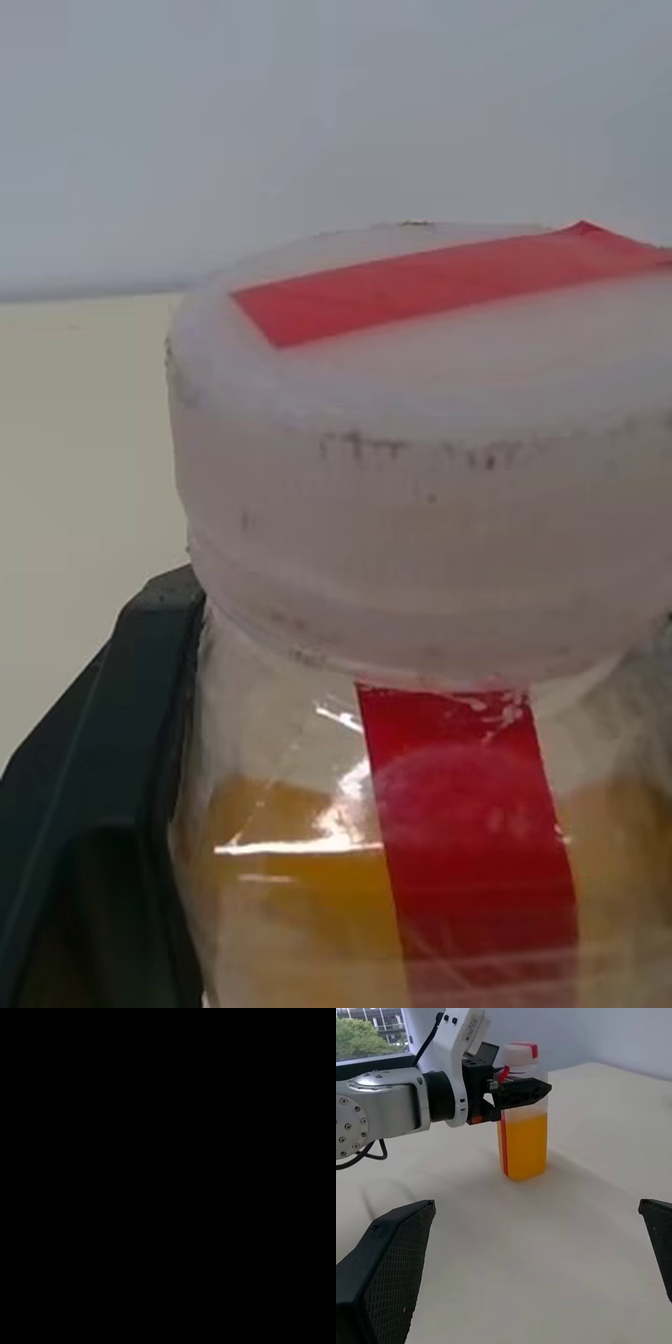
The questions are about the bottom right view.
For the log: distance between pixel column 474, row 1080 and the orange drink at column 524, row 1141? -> 4 inches.
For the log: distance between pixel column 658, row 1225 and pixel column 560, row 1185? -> 12 inches.
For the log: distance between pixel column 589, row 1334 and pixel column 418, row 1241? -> 7 inches.
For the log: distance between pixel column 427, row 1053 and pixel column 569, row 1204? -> 9 inches.
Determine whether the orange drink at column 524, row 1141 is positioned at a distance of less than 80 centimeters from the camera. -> Yes.
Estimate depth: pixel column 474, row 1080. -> 12 inches.
